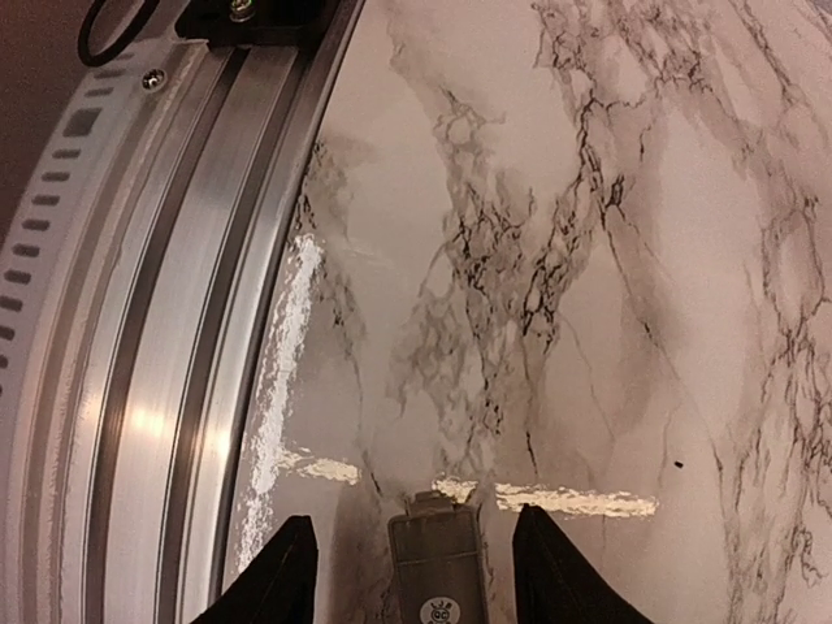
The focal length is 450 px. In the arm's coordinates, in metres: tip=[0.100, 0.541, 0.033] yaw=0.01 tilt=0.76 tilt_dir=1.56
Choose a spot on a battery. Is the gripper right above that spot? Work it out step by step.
Battery: pixel (434, 540)
Spot straight below the gripper: (412, 518)
Gap right in the image ≈ 0.006 m
Gap up in the image ≈ -0.006 m
Image right, in the arm's axes = (cos(yaw), sin(yaw)) = (cos(0.01), sin(0.01)) = (1.000, 0.010)
Image up, in the arm's axes = (-sin(yaw), cos(yaw)) = (-0.010, 1.000)
Move = gap right × image right + gap up × image up = 0.006 × (1.000, 0.010) + (-0.006) × (-0.010, 1.000) = (0.006, -0.006) m
New position = tip + move = (0.100, 0.541) + (0.006, -0.006) = (0.106, 0.535) m
Length of the move = √(0.006² + (-0.006)²) = 0.008 m
Lined up (within 0.02 m)? 0.008 < 0.02, so yes
